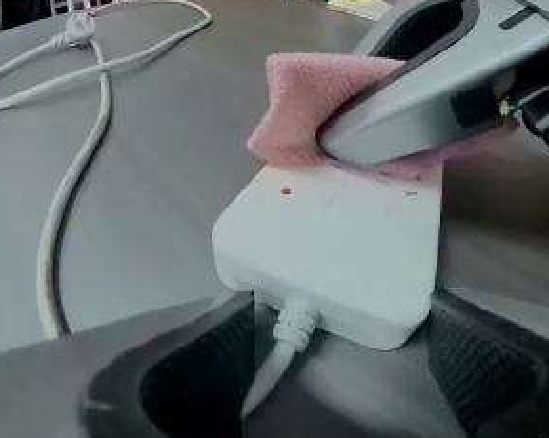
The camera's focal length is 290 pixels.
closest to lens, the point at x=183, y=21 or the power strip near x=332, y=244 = the power strip near x=332, y=244
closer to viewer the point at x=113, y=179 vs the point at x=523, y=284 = the point at x=523, y=284
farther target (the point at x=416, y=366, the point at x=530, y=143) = the point at x=530, y=143
